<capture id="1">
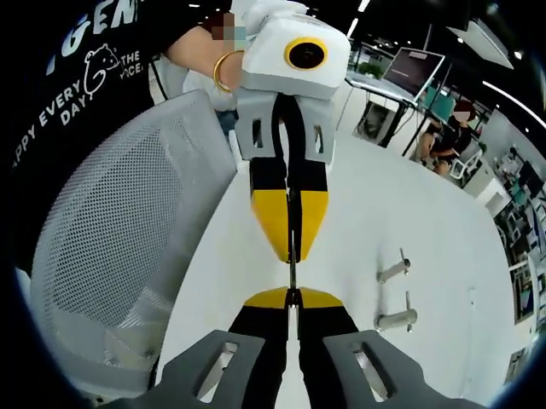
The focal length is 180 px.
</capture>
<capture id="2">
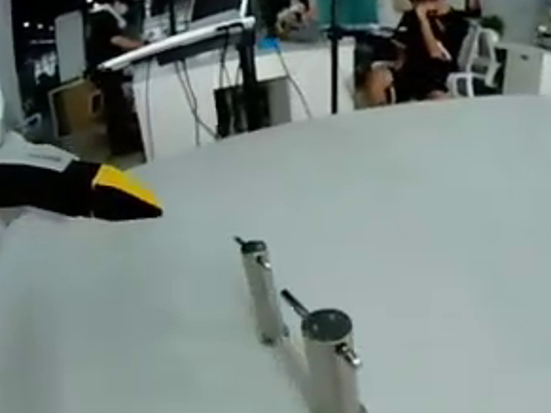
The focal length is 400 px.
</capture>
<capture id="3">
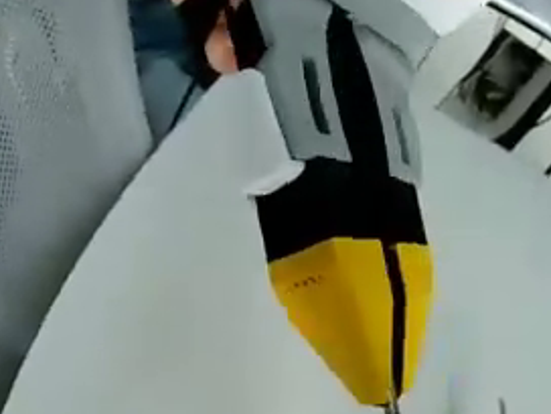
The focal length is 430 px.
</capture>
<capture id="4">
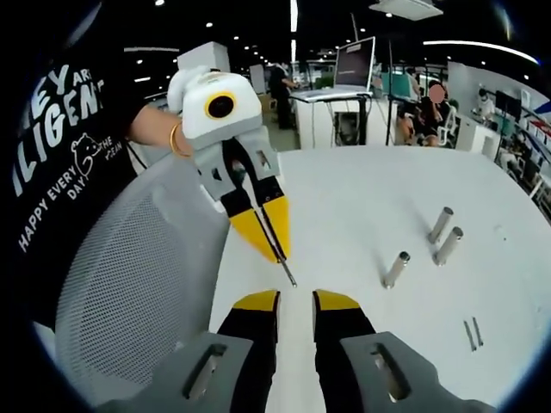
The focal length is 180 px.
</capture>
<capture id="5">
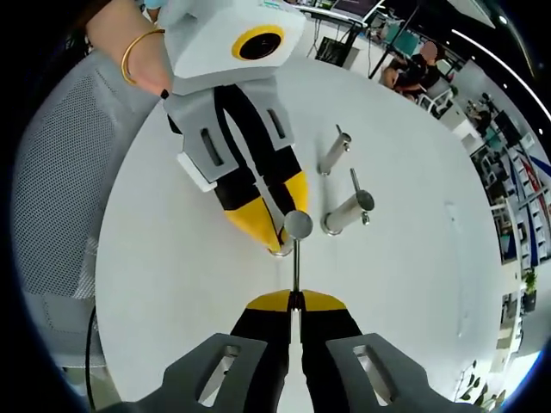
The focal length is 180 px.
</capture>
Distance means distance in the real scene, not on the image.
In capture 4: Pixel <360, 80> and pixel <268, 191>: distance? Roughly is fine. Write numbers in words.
Sixty-eight centimetres.
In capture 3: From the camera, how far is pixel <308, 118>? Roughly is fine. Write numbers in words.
Eleven centimetres.
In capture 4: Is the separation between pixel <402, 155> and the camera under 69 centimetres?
Yep.
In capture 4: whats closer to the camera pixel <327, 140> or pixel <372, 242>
Pixel <372, 242>.
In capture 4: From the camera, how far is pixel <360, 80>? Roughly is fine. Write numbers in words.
Fifty-three centimetres.
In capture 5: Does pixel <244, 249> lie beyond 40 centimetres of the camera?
Nope.
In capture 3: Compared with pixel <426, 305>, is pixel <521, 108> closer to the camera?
Nope.
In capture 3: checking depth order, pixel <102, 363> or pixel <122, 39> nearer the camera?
Pixel <102, 363>.
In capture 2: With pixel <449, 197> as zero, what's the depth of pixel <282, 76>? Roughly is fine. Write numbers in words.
One hundred seventy-one centimetres.
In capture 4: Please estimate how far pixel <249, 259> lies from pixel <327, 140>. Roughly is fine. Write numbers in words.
One hundred ninety-four centimetres.
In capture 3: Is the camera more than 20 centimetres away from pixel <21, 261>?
Yep.
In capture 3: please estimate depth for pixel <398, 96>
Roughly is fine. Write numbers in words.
Sixteen centimetres.
